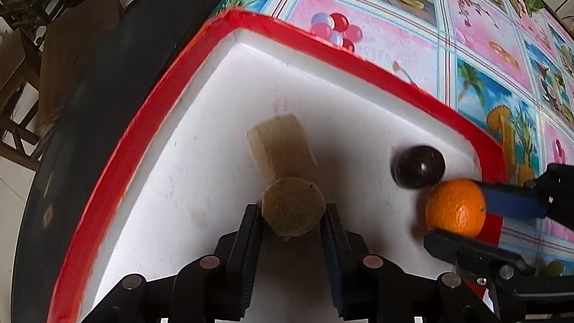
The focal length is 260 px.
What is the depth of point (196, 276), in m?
0.070
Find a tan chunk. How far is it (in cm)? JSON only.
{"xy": [280, 148], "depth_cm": 11.8}
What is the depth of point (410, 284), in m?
0.070
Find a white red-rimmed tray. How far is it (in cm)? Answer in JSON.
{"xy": [133, 137], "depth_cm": 11.0}
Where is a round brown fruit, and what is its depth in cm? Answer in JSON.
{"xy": [293, 211], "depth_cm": 10.8}
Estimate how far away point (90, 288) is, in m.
0.098
